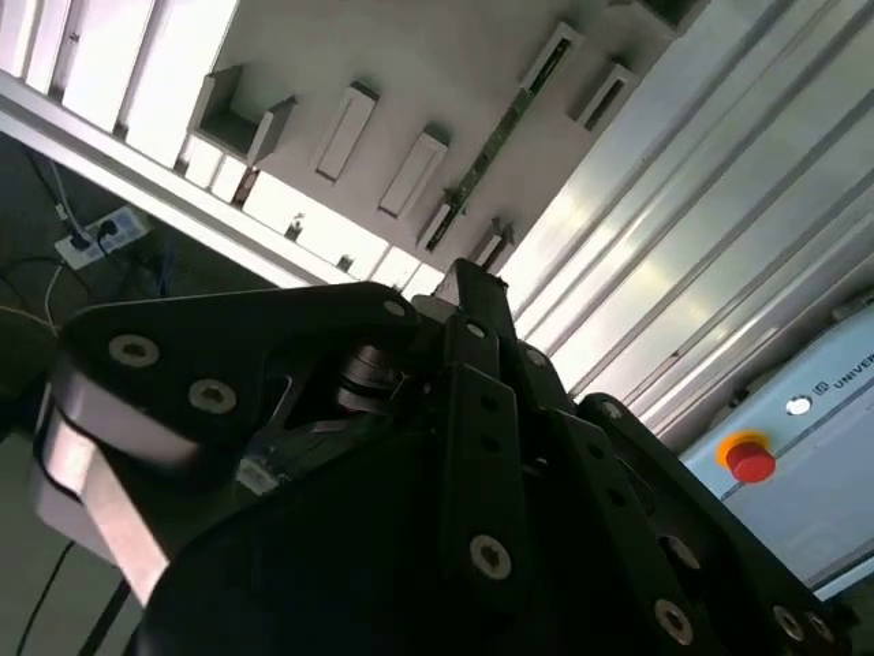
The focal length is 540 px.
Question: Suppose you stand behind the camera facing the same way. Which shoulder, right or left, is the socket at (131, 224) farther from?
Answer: right

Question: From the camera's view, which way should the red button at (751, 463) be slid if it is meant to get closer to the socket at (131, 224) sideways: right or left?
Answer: left

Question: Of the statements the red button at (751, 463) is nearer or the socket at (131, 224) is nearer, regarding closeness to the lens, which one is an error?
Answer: the socket is nearer

